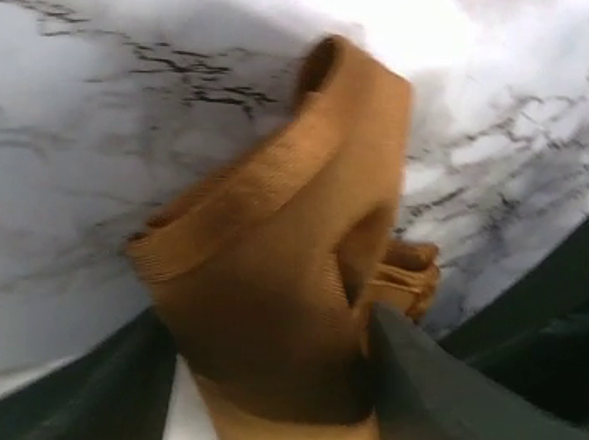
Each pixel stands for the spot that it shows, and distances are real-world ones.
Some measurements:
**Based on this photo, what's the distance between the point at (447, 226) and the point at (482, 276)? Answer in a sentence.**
From the point at (447, 226) to the point at (482, 276) it is 3.9 cm.

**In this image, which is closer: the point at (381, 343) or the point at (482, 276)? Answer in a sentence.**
When the point at (381, 343) and the point at (482, 276) are compared by distance to the camera, the closer is the point at (381, 343).

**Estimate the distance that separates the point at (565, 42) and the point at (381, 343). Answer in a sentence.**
The segment joining the point at (565, 42) and the point at (381, 343) has a length of 11.3 cm.

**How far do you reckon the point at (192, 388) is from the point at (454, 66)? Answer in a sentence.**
The distance separating the point at (192, 388) and the point at (454, 66) is roughly 10.7 cm.

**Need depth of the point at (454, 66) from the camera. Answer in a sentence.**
Judging by eye, the point at (454, 66) is 16.2 cm from the camera.

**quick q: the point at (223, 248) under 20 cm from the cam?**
Yep.

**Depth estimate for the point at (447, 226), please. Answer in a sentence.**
The camera sees the point at (447, 226) at a depth of 19.7 cm.

